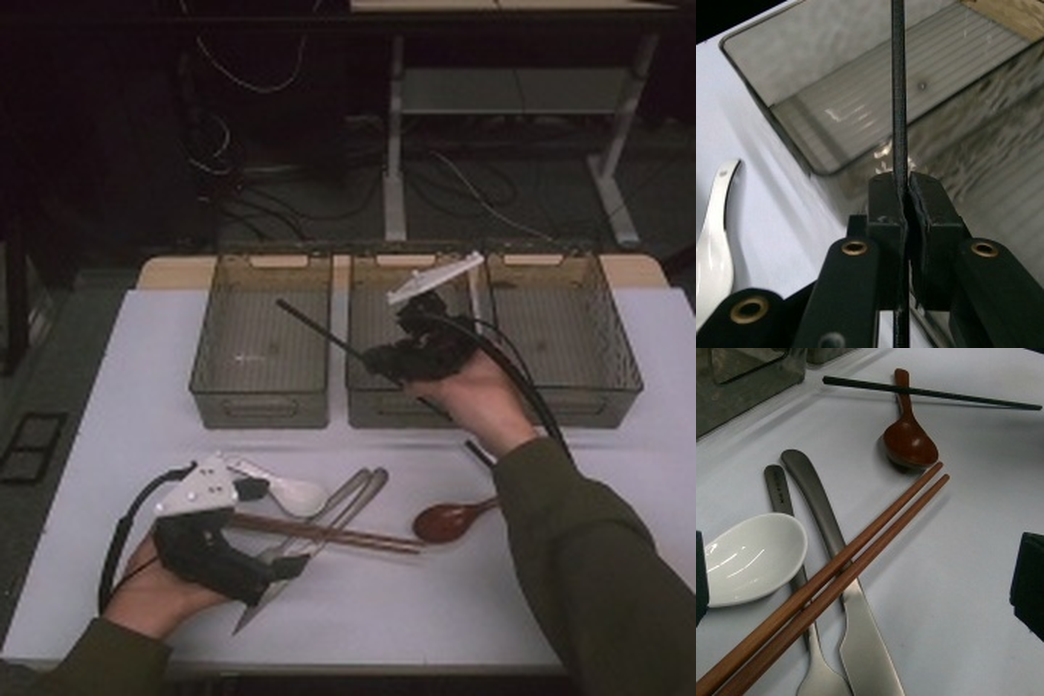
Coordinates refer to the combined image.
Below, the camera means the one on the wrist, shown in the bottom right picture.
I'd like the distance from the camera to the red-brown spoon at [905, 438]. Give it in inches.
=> Around 9.2 in.
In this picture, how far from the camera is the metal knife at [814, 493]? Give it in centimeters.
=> Around 19.2 cm.
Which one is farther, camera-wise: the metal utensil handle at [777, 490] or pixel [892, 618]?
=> The metal utensil handle at [777, 490].
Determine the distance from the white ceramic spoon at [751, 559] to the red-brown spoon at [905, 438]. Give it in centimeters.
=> Around 14.5 cm.
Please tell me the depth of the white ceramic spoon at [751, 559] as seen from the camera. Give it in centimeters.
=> Around 14.3 cm.
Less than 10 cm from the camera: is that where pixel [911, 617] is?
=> No.
